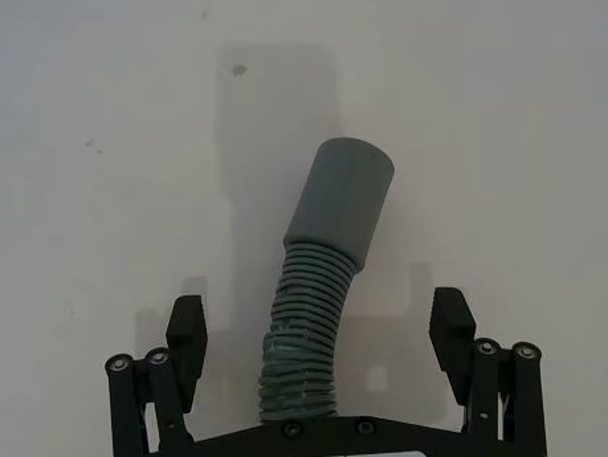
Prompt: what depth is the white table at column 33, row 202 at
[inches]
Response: 7.9 inches.

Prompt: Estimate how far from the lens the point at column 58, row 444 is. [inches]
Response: 6.8 inches.

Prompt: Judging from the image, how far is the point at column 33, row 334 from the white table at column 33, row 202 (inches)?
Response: 2.0 inches.

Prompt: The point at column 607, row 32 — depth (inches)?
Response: 9.8 inches.

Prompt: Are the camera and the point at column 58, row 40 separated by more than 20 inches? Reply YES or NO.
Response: NO.

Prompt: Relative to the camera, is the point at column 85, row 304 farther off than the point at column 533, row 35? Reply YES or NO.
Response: NO.

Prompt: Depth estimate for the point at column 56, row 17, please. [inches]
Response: 9.0 inches.

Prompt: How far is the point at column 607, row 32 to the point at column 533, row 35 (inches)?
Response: 1.4 inches.

